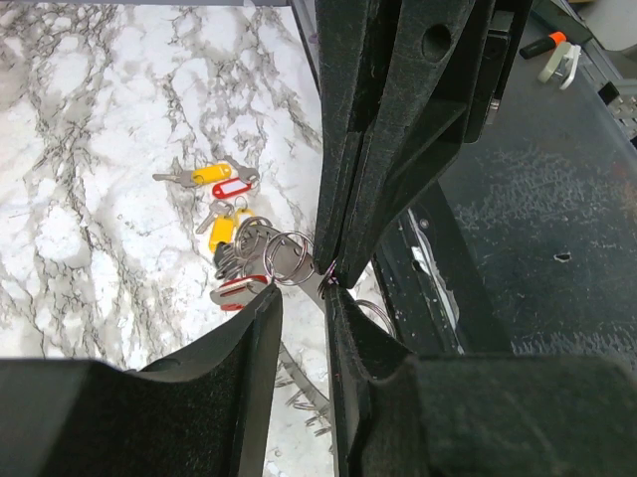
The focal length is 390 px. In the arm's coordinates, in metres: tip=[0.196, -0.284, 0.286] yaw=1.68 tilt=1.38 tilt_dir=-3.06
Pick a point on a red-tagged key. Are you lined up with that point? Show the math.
Red-tagged key: pixel (231, 188)
Going straight down, the gripper lands at: (273, 394)
Gap right in the image ≈ -0.062 m
Gap up in the image ≈ 0.233 m
Image right, in the arm's axes = (cos(yaw), sin(yaw)) = (cos(1.68), sin(1.68)) = (-0.109, 0.994)
Image up, in the arm's axes = (-sin(yaw), cos(yaw)) = (-0.994, -0.109)
Move = gap right · image right + gap up · image up = -0.062 · (-0.109, 0.994) + 0.233 · (-0.994, -0.109) = (-0.225, -0.087) m
New position = tip + move = (0.196, -0.284) + (-0.225, -0.087) = (-0.029, -0.371) m
Length of the move = √((-0.225)² + (-0.087)²) = 0.241 m
Lined up (within 0.02 m)? 0.241 ≥ 0.02, so no
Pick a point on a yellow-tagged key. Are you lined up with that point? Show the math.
Yellow-tagged key: pixel (215, 173)
Going straight down, the gripper lands at: (273, 394)
Gap right in the image ≈ -0.083 m
Gap up in the image ≈ 0.254 m
Image right, in the arm's axes = (cos(yaw), sin(yaw)) = (cos(1.68), sin(1.68)) = (-0.109, 0.994)
Image up, in the arm's axes = (-sin(yaw), cos(yaw)) = (-0.994, -0.109)
Move = gap right · image right + gap up · image up = -0.083 · (-0.109, 0.994) + 0.254 · (-0.994, -0.109) = (-0.243, -0.110) m
New position = tip + move = (0.196, -0.284) + (-0.243, -0.110) = (-0.047, -0.394) m
Length of the move = √((-0.243)² + (-0.110)²) = 0.267 m
Lined up (within 0.02 m)? 0.267 ≥ 0.02, so no
